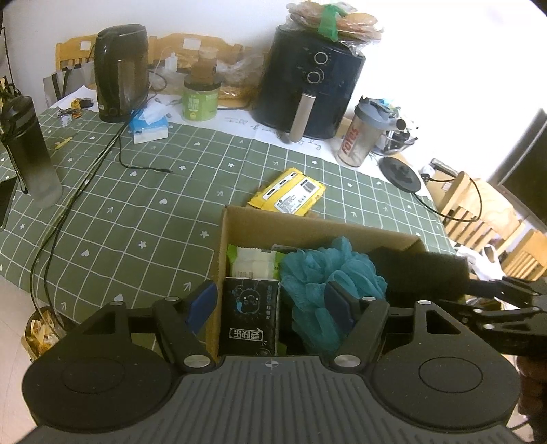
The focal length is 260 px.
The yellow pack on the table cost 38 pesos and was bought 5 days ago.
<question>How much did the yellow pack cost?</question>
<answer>38 pesos</answer>
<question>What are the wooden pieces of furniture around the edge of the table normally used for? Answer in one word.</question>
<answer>Sitting</answer>
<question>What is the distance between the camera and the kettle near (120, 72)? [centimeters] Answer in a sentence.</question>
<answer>The camera is separated from the kettle near (120, 72) by 45.6 centimeters.</answer>
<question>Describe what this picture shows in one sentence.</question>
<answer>A black gripper reaches toward an open cardboard box holding a crumpled teal item and other packs, on a table with a green checked cloth, dark containers, a yellow pack and cables.</answer>
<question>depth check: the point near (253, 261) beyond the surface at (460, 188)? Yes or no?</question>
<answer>No.</answer>
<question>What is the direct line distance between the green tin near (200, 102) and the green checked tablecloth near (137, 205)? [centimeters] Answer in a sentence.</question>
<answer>Measured point to point, the green tin near (200, 102) and the green checked tablecloth near (137, 205) are 31.7 centimeters apart.</answer>
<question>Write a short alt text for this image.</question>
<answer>A black gripper over an open box of items on a green checked tablecloth.</answer>
